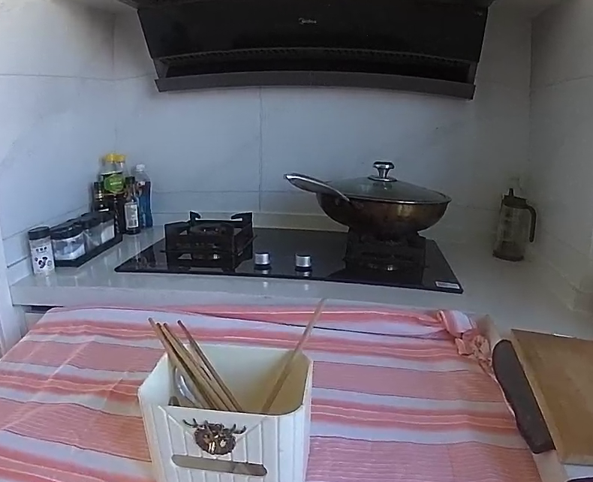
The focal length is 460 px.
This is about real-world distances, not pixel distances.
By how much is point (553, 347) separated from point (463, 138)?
0.811m

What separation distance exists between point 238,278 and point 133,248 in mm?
400

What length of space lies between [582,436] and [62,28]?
1407mm

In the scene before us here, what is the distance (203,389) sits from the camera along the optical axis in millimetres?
466

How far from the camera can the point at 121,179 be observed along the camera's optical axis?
1.317 metres

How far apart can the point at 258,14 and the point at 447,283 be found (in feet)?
2.660

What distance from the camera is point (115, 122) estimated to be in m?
1.403

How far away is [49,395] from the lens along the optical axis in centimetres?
59.2

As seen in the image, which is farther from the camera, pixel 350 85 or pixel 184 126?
pixel 184 126

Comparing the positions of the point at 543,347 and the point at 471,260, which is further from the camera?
the point at 471,260

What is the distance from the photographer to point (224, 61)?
122.8 centimetres

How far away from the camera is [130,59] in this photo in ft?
4.442

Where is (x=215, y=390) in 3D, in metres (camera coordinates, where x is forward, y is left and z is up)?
(0.465, 0.087, -0.156)

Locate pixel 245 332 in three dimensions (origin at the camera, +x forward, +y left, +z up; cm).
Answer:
(78.3, 8.9, -15.8)

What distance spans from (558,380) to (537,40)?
3.408 ft

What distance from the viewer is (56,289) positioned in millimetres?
912

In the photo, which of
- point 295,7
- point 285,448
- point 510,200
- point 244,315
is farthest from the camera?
point 510,200

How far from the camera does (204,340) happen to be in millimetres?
758

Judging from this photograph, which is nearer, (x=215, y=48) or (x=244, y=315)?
(x=244, y=315)

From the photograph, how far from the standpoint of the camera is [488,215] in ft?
4.287

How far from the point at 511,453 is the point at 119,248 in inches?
41.54

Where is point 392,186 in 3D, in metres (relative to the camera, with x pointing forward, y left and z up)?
(1.044, -0.218, 0.131)

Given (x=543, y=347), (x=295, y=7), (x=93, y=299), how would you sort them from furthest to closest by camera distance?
(x=295, y=7)
(x=93, y=299)
(x=543, y=347)
